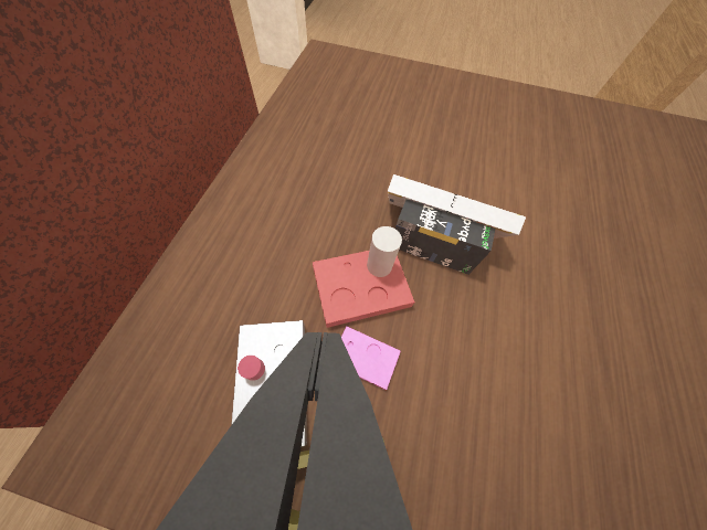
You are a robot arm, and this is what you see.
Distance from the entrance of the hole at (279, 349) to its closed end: 4 millimetres
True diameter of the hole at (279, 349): 13 millimetres
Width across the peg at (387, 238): 34 millimetres
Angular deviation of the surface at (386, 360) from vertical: 89°
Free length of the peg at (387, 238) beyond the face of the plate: 67 millimetres
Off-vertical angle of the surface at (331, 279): 90°
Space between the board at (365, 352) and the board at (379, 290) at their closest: 6 millimetres
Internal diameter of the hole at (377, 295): 26 millimetres
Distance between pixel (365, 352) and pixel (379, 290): 81 millimetres
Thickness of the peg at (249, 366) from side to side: 23 millimetres
